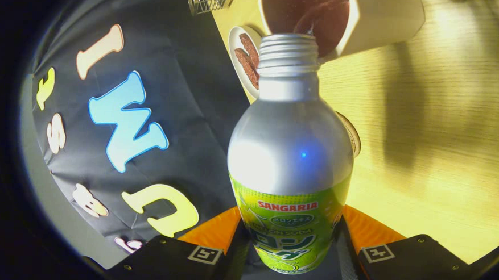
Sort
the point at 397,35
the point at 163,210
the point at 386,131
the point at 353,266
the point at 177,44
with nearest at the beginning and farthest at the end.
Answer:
the point at 353,266, the point at 397,35, the point at 386,131, the point at 177,44, the point at 163,210

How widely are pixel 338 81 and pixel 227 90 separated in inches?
19.51

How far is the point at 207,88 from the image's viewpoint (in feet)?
2.126

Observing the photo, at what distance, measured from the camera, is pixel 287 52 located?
2.74 inches

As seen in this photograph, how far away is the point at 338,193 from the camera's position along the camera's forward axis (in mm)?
80

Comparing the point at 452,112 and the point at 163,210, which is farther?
the point at 163,210

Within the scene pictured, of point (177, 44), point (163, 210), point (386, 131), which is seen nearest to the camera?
point (386, 131)

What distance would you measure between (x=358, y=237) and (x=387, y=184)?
8.30 inches

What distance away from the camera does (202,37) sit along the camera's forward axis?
605 millimetres

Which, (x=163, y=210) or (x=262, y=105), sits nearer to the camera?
(x=262, y=105)

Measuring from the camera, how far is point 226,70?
648mm

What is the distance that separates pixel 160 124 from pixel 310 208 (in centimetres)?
67.1

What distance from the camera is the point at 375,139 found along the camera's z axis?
0.694 ft

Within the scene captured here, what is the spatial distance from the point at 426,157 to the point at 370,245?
168 millimetres

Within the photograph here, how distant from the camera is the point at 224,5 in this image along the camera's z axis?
14.76 inches

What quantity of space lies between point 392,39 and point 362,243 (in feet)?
0.530

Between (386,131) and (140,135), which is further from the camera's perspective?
(140,135)

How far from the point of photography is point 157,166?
0.655m

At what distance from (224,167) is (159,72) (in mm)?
481

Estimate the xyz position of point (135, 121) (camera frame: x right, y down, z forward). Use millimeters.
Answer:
(-440, -70, 615)

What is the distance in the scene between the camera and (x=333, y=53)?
8.2 cm

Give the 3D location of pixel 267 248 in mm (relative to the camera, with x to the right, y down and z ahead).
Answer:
(7, 85, 107)

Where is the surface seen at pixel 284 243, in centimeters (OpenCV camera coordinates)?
(1.7, 7.1, 9.4)
